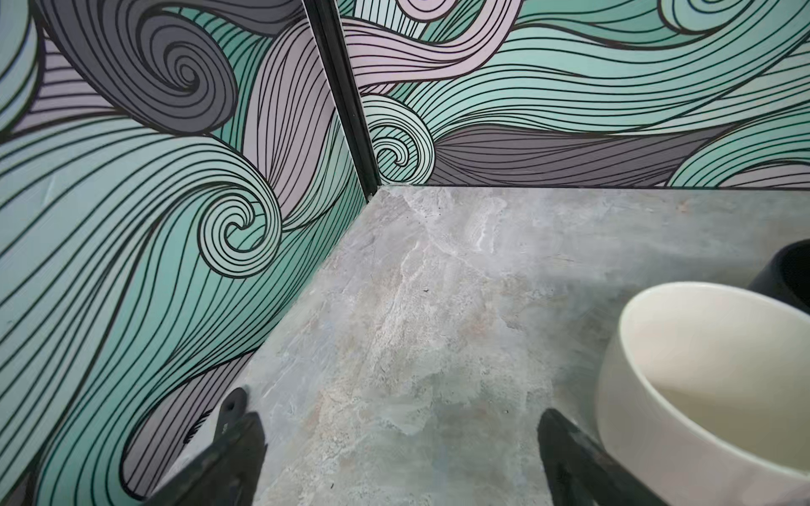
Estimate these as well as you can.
In this image, the depth of the cream mug at (701,372) is roughly 17.5 cm.
The cream mug at (701,372) lies to the gripper's right.
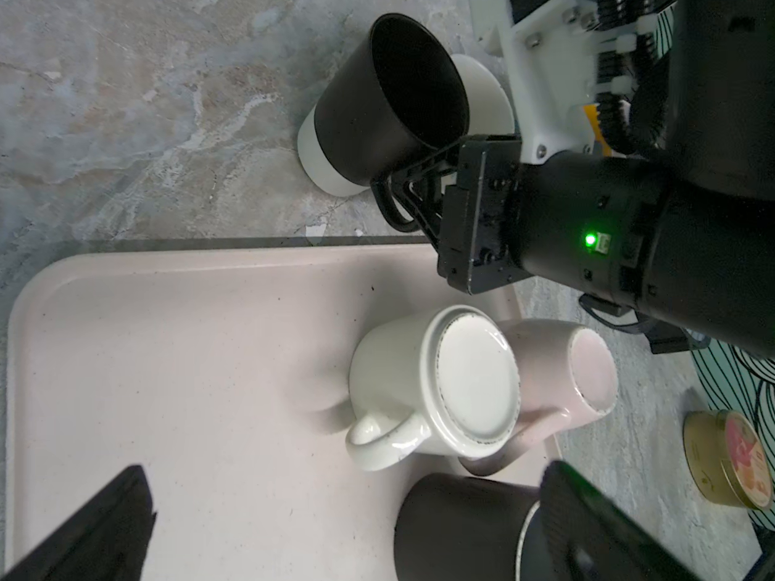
In this image, the depth of the black-and-white mug is roughly 24.5 cm.
The black-and-white mug lies to the gripper's right.
